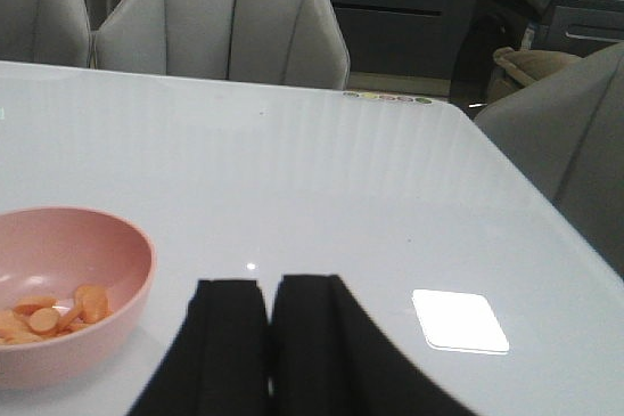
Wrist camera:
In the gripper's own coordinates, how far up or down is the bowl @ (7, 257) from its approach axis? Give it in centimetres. down 10.9
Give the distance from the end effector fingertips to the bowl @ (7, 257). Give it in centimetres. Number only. 29.2
